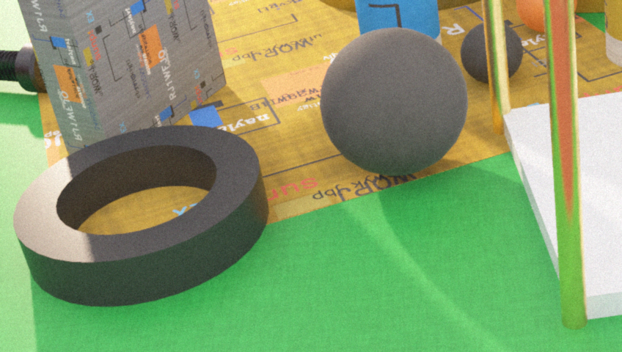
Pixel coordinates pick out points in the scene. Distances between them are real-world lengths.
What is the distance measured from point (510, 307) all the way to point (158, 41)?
0.257 metres

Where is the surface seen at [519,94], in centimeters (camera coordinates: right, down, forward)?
(10.9, -4.2, 56.0)

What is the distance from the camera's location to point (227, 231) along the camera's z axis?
46.4 cm

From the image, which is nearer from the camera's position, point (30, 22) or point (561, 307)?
point (561, 307)

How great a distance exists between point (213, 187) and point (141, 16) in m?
0.126

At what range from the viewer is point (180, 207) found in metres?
0.521

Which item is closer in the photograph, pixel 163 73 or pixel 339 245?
pixel 339 245

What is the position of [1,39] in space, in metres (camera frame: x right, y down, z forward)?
(-0.218, -0.096, 0.756)

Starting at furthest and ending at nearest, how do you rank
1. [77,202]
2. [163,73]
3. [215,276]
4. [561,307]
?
[163,73] > [77,202] > [215,276] > [561,307]

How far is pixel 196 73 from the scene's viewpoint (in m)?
0.605

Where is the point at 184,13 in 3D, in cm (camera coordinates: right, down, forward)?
(-7.0, -8.9, 58.9)

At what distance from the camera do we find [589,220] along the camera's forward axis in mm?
437

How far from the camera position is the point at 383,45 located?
0.477 meters

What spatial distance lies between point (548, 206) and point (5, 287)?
24.5 cm

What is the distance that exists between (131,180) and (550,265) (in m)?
0.216

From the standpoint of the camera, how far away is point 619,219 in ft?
1.424

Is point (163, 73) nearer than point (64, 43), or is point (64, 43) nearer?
point (64, 43)

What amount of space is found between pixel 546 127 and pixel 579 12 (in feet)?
0.507

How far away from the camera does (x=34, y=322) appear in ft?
1.510

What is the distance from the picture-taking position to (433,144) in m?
0.480

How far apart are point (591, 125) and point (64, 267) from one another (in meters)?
0.248

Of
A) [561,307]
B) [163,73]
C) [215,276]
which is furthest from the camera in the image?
[163,73]

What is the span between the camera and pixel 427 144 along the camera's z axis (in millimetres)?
478
